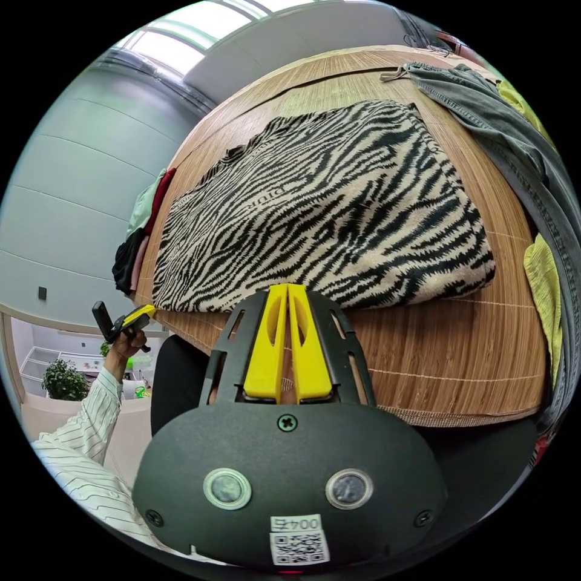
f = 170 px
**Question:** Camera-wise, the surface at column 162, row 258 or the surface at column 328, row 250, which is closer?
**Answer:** surface at column 328, row 250

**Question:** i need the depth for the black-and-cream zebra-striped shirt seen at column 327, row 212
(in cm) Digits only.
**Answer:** 14.0

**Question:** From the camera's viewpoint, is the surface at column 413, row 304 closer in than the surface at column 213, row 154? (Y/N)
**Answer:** Y

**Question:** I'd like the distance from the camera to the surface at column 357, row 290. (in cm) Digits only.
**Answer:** 12.0

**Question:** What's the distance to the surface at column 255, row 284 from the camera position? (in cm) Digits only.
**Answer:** 17.0

